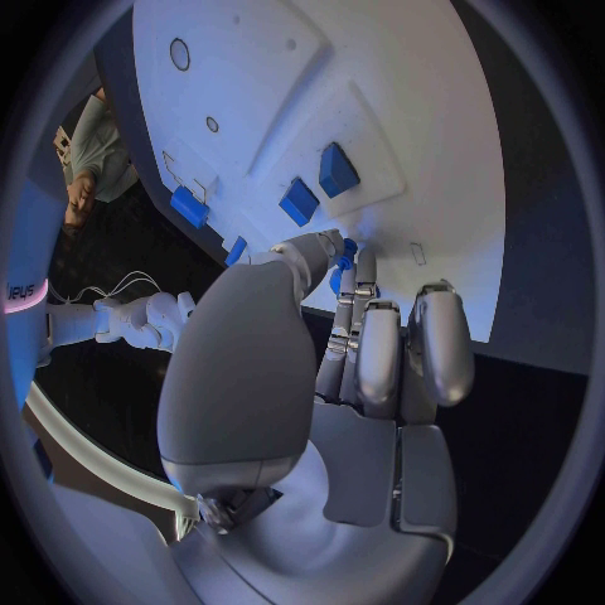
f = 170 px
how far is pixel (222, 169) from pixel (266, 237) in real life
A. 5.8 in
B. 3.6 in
B. 3.6 in
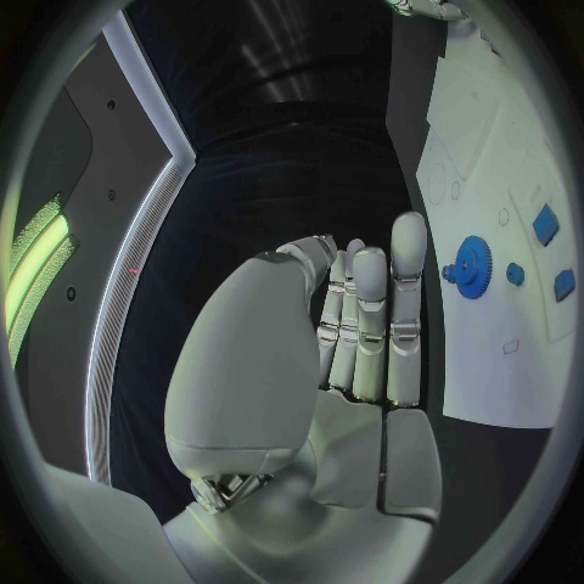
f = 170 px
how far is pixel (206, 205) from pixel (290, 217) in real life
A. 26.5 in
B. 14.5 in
A. 26.5 in
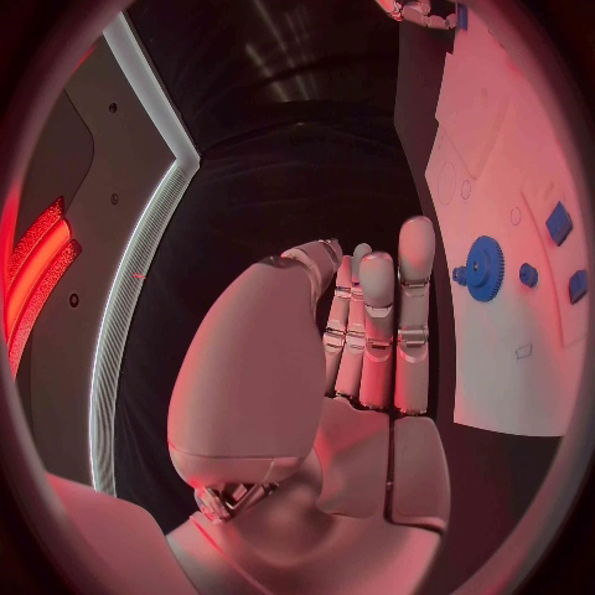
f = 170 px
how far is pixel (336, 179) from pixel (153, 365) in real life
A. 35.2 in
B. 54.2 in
B. 54.2 in
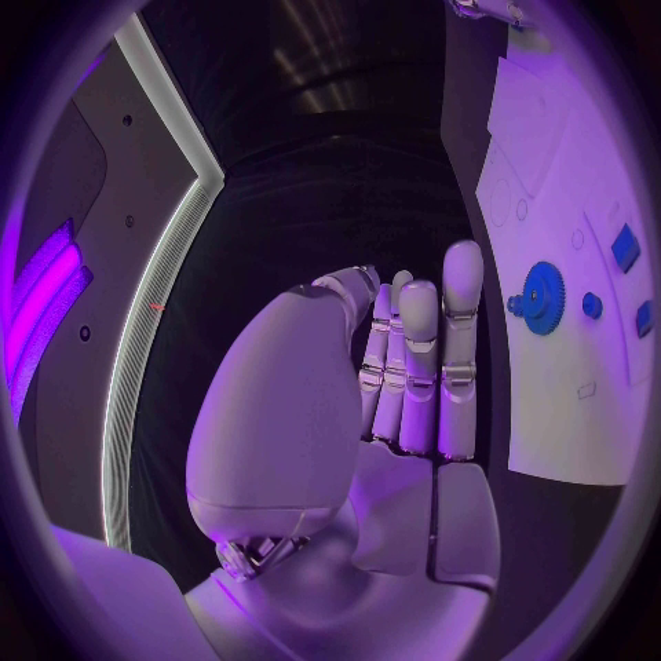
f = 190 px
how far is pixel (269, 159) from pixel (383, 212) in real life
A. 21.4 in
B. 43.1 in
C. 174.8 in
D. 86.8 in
B. 43.1 in
